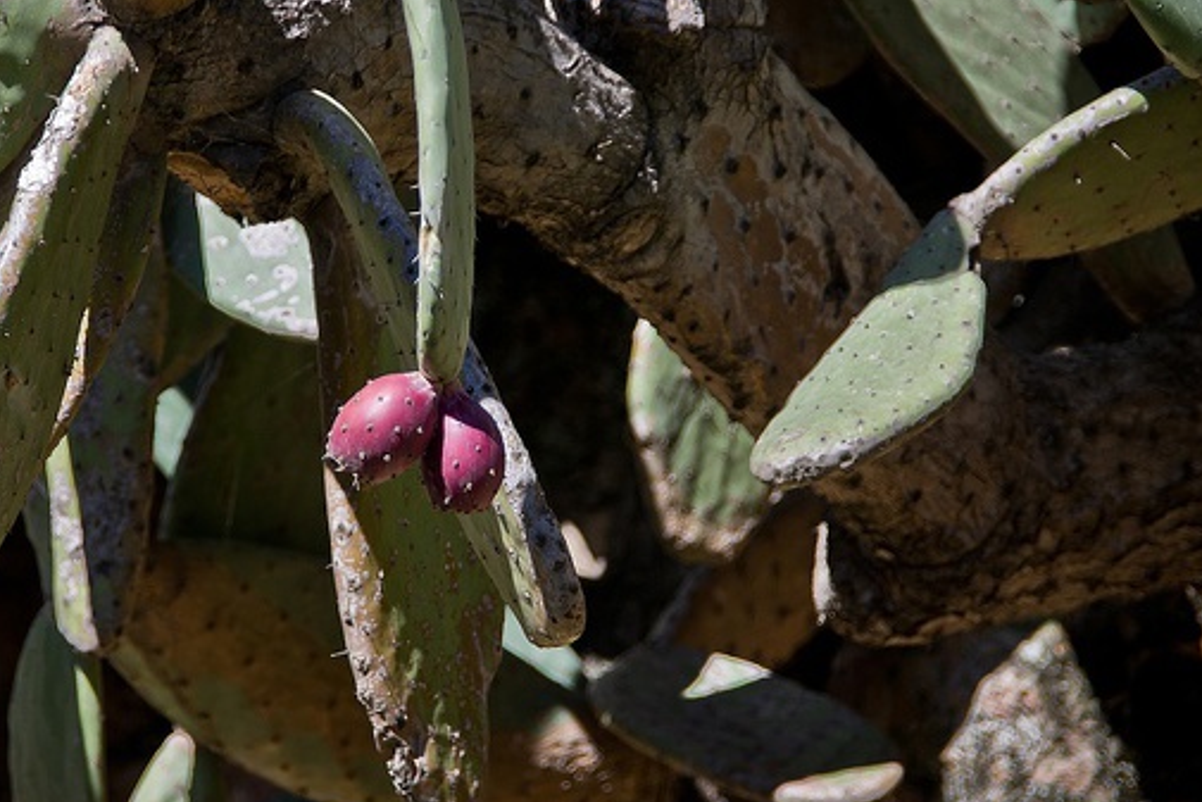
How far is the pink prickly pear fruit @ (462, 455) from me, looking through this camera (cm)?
It's about 139.7 cm away.
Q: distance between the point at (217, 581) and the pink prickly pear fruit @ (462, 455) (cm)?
Roughly 81.0 cm.
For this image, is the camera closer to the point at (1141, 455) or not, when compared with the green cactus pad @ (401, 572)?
No
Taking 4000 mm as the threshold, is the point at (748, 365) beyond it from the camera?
No
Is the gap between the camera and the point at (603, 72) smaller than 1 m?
No
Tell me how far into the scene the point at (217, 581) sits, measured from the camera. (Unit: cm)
217.3 cm, roughly.
